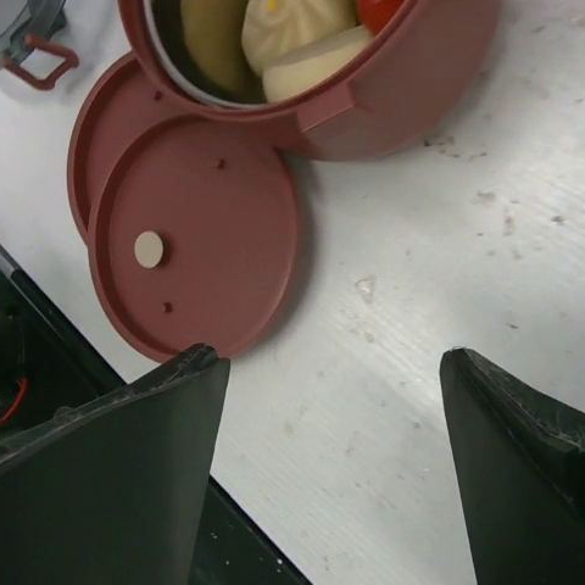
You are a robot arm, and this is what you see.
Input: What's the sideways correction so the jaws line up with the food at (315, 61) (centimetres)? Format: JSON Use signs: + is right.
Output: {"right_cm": -0.7}
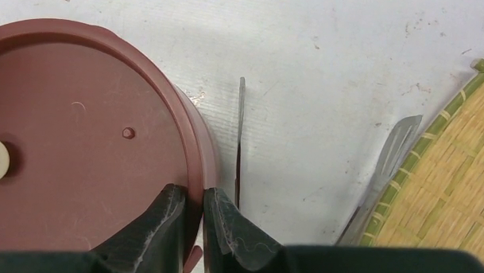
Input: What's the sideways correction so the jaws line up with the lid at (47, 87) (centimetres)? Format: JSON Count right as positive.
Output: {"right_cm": -6.8}
